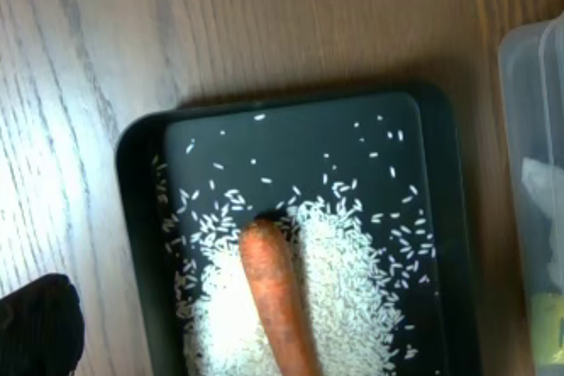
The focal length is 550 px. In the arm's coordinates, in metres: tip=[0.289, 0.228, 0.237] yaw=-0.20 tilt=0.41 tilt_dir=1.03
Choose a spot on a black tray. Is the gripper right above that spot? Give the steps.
Black tray: at (302, 141)
Going straight down, the gripper lands at: (271, 132)
Error right in the image ≈ 0.018 m
Error up in the image ≈ -0.005 m
Image right, in the arm's axes = (cos(yaw), sin(yaw)) = (cos(-0.20), sin(-0.20)) = (0.980, -0.199)
Image up, in the arm's axes = (-sin(yaw), cos(yaw)) = (0.199, 0.980)
Move = error right · image right + error up · image up = 0.018 · (0.980, -0.199) + (-0.005) · (0.199, 0.980) = (0.017, -0.008) m
Target = tip + move = (0.289, 0.228) + (0.017, -0.008) = (0.306, 0.220) m
Length of the move = √(0.017² + (-0.008)²) = 0.019 m
Lined up (within 0.02 m)? 0.019 < 0.02, so yes
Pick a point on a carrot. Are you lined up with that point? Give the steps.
Carrot: at (265, 253)
Going straight down, the gripper lands at: (271, 132)
Error right in the image ≈ -0.005 m
Error up in the image ≈ -0.067 m
Image right, in the arm's axes = (cos(yaw), sin(yaw)) = (cos(-0.20), sin(-0.20)) = (0.980, -0.199)
Image up, in the arm's axes = (-sin(yaw), cos(yaw)) = (0.199, 0.980)
Move = error right · image right + error up · image up = -0.005 · (0.980, -0.199) + (-0.067) · (0.199, 0.980) = (-0.018, -0.065) m
Target = tip + move = (0.289, 0.228) + (-0.018, -0.065) = (0.271, 0.163) m
Length of the move = √((-0.018)² + (-0.065)²) = 0.067 m
Lined up (within 0.02 m)? 0.067 ≥ 0.02, so no
